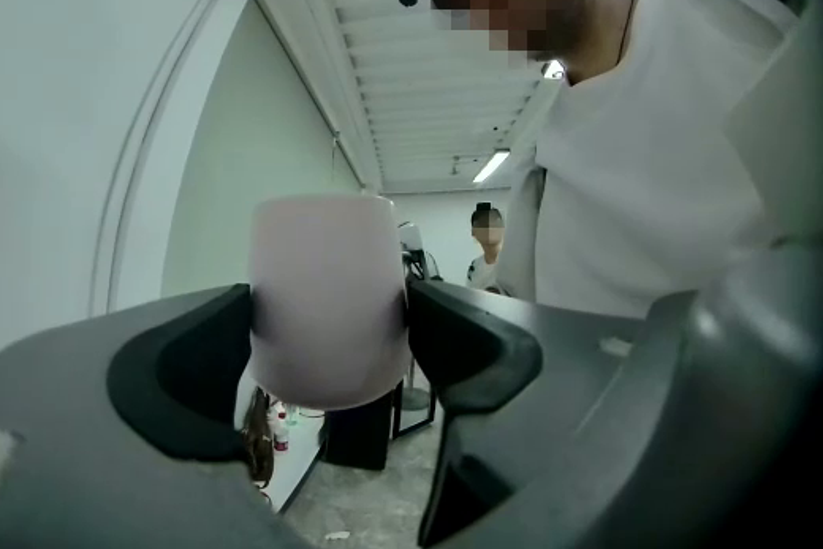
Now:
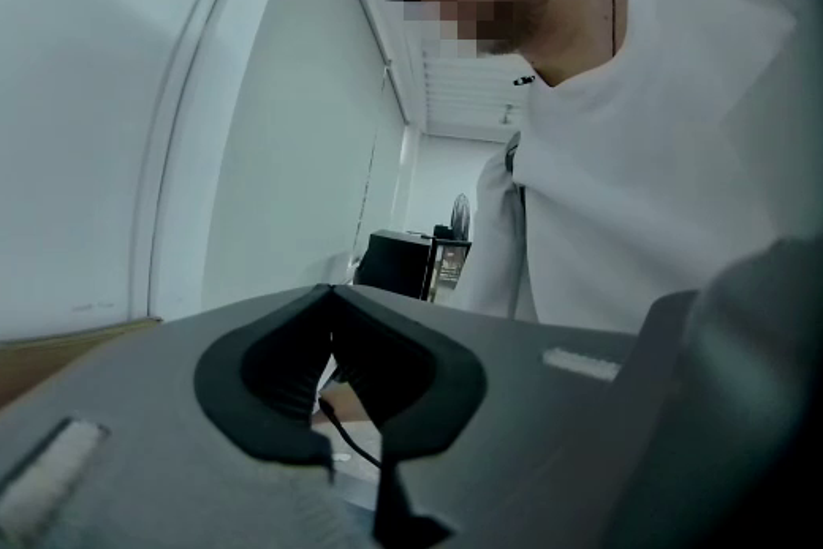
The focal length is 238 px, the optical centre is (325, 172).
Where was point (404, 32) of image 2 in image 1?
[348, 104]
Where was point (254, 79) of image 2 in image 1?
[198, 171]
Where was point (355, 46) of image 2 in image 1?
[301, 123]
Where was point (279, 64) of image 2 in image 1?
[223, 152]
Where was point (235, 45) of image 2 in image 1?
[169, 156]
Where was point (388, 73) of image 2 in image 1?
[337, 143]
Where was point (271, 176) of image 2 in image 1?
[221, 262]
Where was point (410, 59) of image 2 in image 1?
[357, 127]
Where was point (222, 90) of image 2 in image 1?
[158, 201]
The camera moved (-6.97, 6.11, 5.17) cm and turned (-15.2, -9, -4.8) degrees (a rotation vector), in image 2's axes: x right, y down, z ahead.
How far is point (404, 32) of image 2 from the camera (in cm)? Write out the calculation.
Match in image 1: (348, 104)
Lens distortion: too large to triangulate
Depth by eye ≈ 189.2 cm
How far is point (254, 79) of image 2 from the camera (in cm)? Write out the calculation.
Match in image 1: (198, 171)
Lens distortion: too large to triangulate
Depth by eye ≈ 74.6 cm
